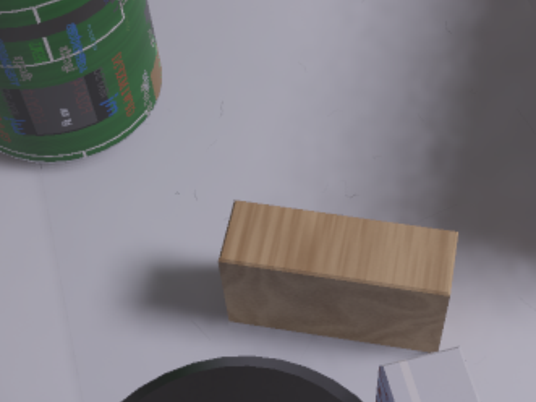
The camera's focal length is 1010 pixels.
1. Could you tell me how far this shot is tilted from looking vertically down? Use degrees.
Roughly 34°.
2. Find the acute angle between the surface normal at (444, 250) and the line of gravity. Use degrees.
Roughly 1°.
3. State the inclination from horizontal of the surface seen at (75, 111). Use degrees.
Roughly 90°.
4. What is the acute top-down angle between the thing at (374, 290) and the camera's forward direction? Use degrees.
Roughly 74°.
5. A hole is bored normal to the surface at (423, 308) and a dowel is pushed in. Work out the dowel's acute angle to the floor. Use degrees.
Roughly 0°.
